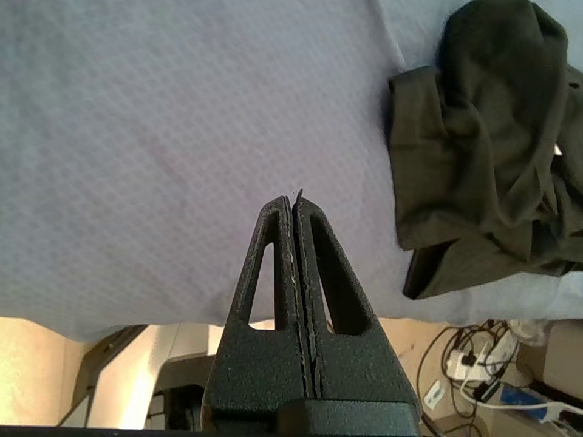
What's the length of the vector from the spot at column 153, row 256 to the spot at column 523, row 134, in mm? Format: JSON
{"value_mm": 319}
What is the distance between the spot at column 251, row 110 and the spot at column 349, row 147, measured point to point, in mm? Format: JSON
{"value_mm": 85}
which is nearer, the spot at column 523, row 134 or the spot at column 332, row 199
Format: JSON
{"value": "spot at column 332, row 199"}
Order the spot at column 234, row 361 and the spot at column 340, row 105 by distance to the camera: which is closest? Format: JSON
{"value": "spot at column 234, row 361"}
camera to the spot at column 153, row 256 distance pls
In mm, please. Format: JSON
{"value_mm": 255}
